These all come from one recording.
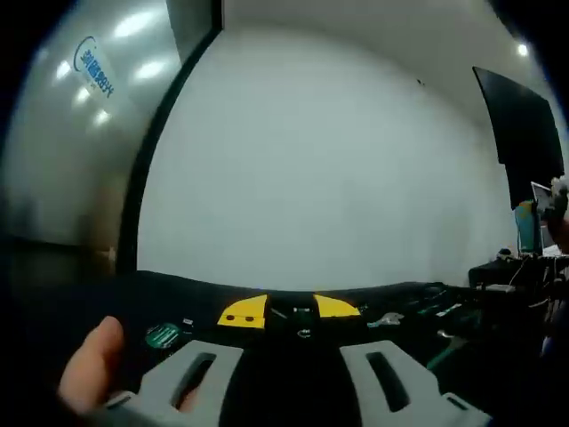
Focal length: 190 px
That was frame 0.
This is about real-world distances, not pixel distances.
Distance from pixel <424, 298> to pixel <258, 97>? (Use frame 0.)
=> Roughly 96.1 centimetres
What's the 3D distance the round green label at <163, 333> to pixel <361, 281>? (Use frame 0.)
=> Roughly 70.2 centimetres
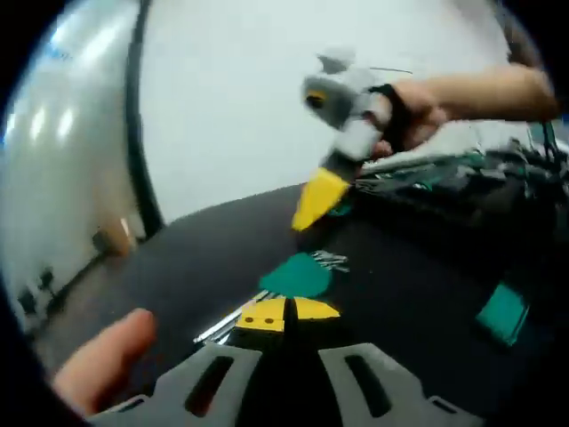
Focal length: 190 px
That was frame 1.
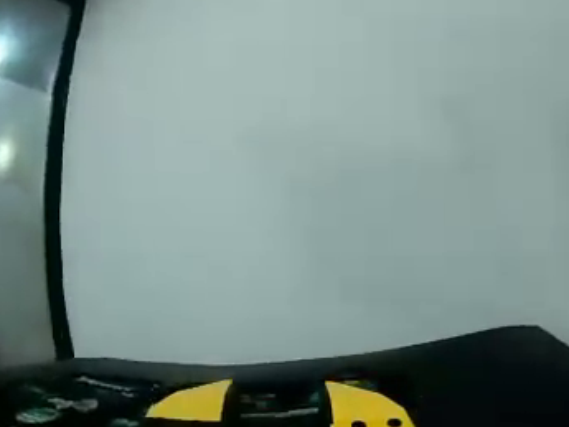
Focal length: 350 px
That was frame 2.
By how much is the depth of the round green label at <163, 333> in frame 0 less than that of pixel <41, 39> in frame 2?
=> 90.2 centimetres
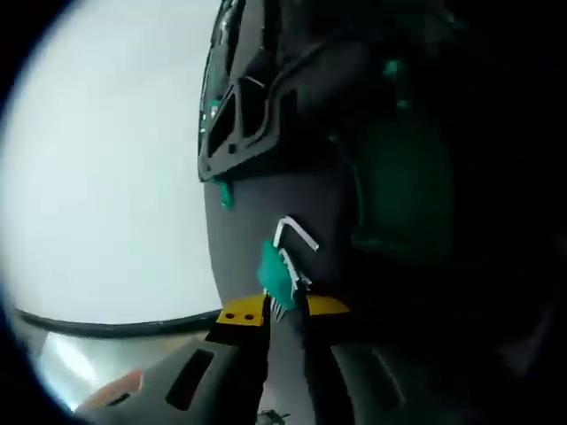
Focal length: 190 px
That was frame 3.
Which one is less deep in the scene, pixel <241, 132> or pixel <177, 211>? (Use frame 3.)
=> Pixel <241, 132>
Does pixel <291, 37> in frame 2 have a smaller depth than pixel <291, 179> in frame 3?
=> No
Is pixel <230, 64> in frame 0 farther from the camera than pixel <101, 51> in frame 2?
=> No
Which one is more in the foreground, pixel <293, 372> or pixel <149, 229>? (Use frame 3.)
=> Pixel <293, 372>
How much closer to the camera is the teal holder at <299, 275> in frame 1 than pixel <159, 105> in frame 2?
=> 72.2 centimetres
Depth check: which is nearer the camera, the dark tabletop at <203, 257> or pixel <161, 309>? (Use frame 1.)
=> Pixel <161, 309>
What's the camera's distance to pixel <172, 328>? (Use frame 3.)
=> Roughly 49.9 centimetres
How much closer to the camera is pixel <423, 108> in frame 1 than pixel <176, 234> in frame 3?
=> 38.0 centimetres
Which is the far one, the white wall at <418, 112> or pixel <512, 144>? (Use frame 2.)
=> The white wall at <418, 112>
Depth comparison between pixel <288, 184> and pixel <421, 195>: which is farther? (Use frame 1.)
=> Pixel <288, 184>
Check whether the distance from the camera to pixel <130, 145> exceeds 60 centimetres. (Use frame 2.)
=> Yes
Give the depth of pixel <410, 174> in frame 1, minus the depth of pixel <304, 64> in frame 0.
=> -56.1 centimetres
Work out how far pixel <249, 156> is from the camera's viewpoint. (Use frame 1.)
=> Roughly 54.4 centimetres
